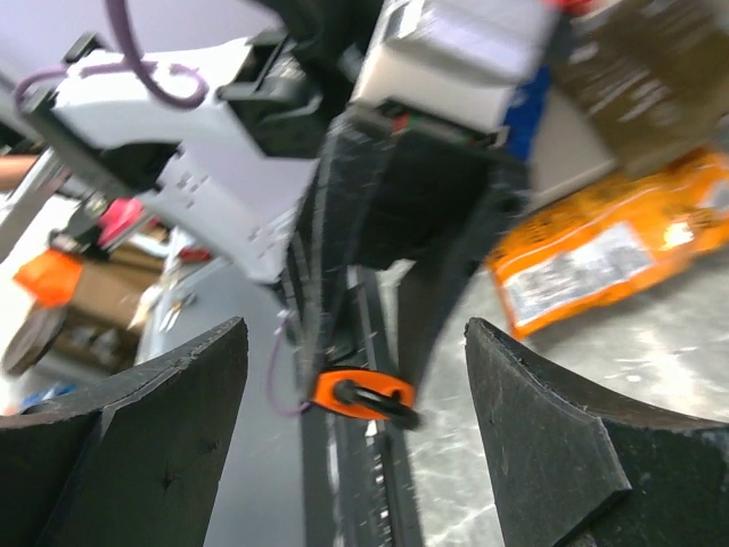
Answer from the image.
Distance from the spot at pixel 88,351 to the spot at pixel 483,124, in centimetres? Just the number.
245.6
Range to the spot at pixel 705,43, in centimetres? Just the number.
48.5
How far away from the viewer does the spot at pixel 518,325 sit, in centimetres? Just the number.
47.8
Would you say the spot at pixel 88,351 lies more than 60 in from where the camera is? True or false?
true
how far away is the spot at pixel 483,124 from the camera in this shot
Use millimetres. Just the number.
180
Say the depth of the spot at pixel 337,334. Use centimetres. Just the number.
68.9
